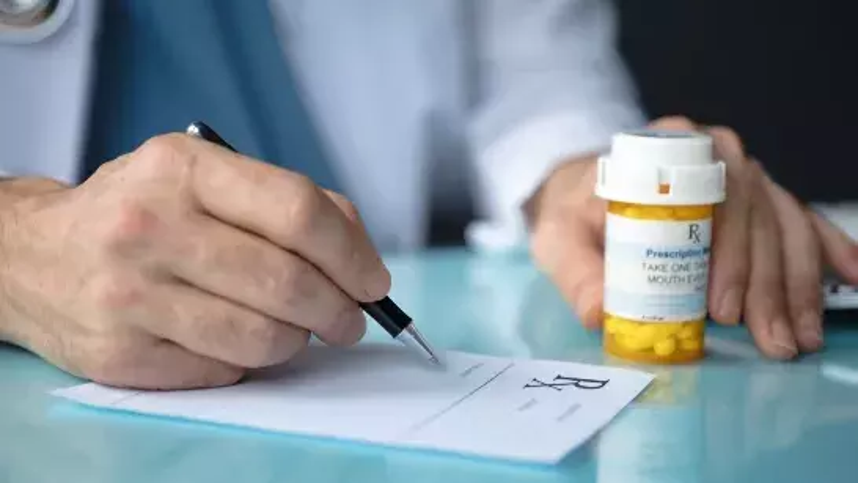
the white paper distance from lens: 19.1 in.
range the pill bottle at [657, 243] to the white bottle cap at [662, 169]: 1.0 in.
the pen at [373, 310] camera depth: 20.0 in.
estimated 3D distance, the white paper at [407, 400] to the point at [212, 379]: 2.5 in.
